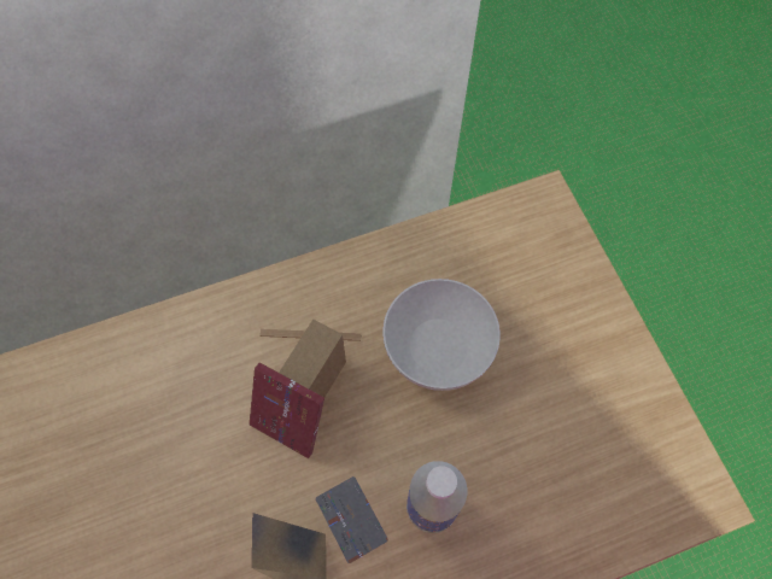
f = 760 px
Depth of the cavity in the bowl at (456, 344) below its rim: 5.0cm
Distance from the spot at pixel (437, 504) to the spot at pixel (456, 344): 26.2cm
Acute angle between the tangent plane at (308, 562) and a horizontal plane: 74 degrees
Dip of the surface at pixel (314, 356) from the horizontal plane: 0 degrees
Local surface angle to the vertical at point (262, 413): 21 degrees
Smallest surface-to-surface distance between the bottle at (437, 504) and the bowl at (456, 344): 10.0cm
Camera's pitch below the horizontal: 66 degrees
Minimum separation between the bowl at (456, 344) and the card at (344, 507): 13.3cm
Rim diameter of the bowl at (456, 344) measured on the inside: 14.0cm
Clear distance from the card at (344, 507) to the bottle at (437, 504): 3.3cm
